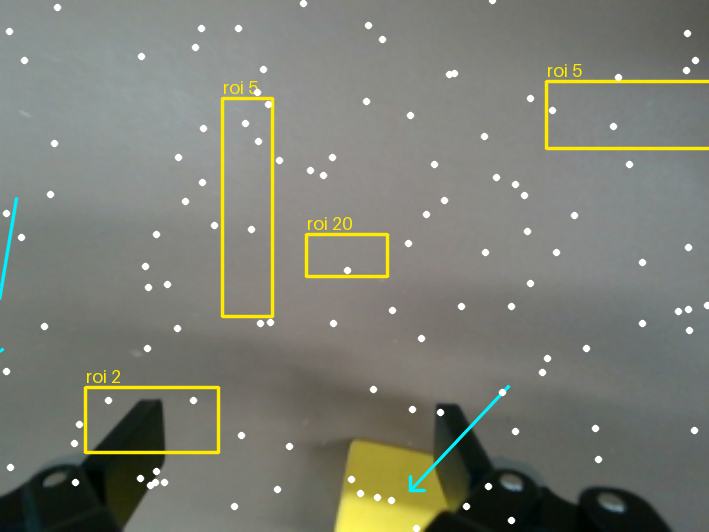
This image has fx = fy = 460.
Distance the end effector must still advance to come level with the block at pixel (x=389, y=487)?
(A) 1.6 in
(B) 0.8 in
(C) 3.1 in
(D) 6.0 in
(A)
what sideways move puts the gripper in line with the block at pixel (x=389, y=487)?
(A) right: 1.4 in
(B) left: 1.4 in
(A)
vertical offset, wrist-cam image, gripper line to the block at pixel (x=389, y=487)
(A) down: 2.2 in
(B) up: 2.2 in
(A)
